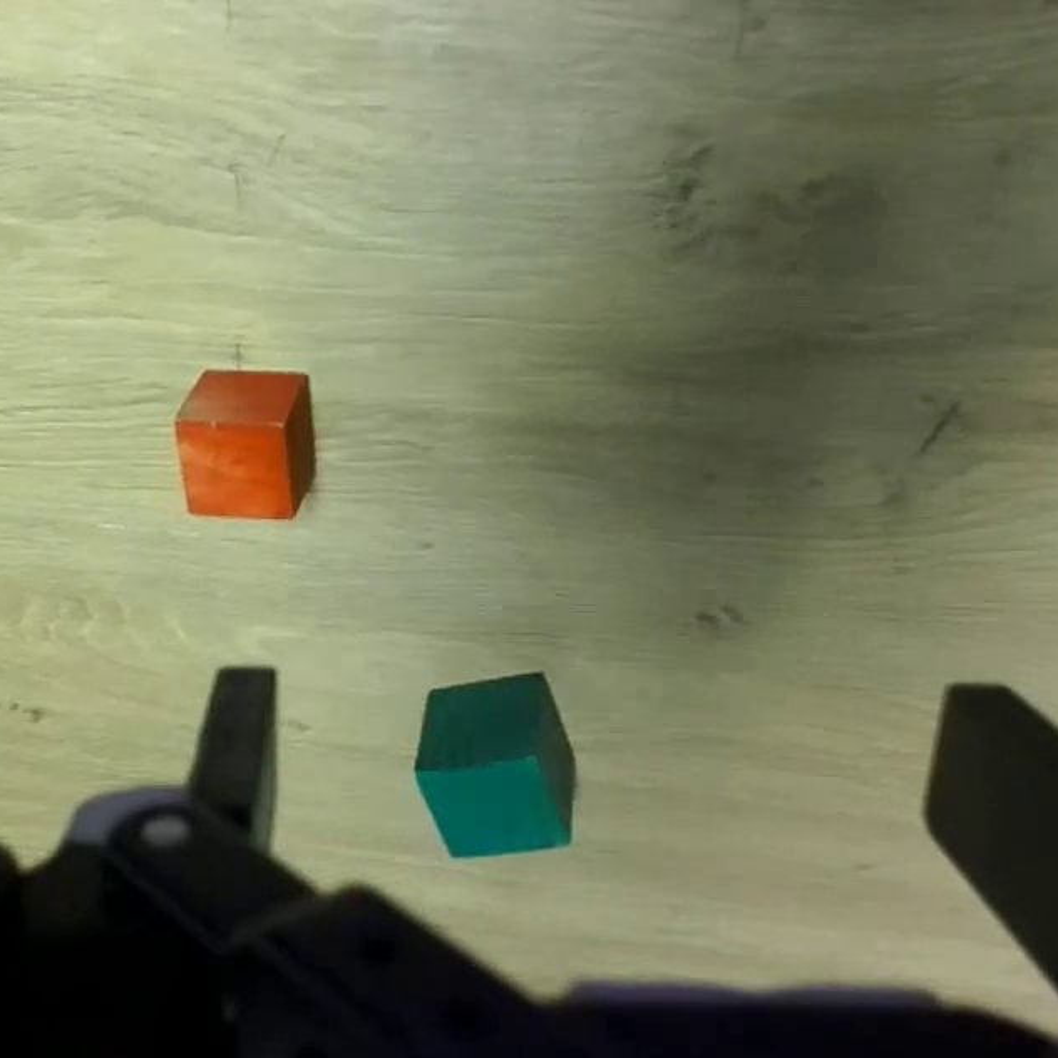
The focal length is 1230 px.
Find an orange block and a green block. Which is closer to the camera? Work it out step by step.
Orange block: pixel (248, 407), depth ≈ 42.1 cm
Green block: pixel (494, 750), depth ≈ 47.1 cm
Compare the depths: 42.1 < 47.1
Answer: orange block
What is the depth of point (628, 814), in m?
0.54
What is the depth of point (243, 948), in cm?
9.4
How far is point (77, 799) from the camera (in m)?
0.60
